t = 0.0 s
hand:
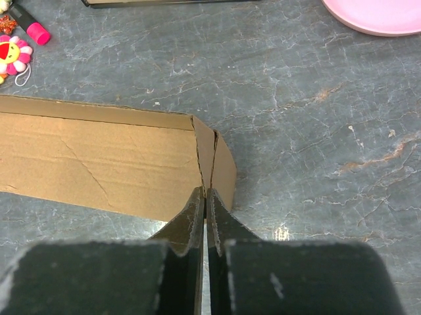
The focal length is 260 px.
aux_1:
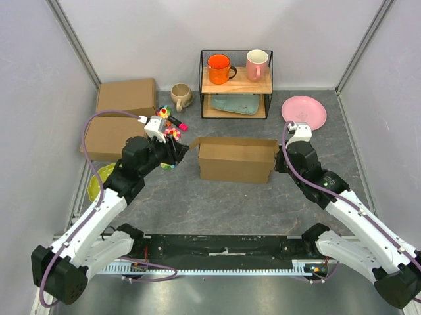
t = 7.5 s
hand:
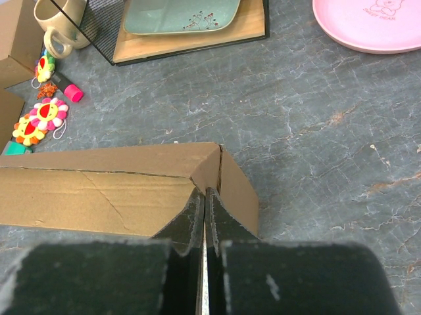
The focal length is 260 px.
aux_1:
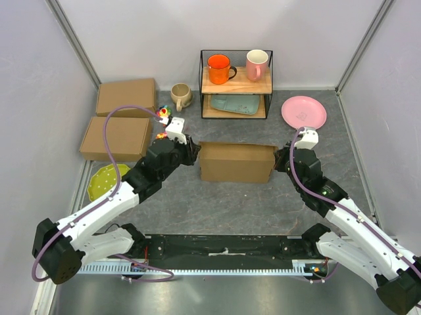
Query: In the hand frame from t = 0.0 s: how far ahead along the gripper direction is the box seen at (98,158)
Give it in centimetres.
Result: 3.4 centimetres
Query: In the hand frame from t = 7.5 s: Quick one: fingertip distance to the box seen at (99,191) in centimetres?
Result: 9.1 centimetres
